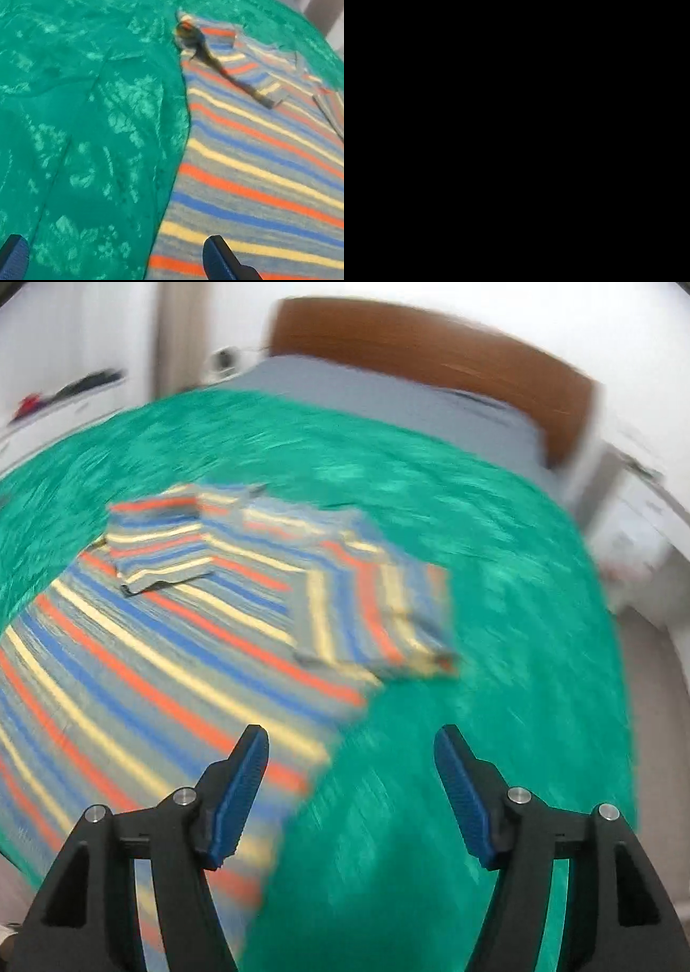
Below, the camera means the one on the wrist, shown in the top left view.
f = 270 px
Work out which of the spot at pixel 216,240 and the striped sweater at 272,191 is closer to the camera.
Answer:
Should be the spot at pixel 216,240.
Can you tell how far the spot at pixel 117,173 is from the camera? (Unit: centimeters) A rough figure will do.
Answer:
21 centimeters or so.
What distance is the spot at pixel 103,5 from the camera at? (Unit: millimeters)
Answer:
Roughly 373 millimeters from the viewpoint.
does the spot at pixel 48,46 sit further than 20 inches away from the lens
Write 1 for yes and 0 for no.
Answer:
0
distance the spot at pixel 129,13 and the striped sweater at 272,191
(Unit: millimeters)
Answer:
Around 317 millimeters.
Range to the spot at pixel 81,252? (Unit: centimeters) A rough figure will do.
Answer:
Depth: 17 centimeters.
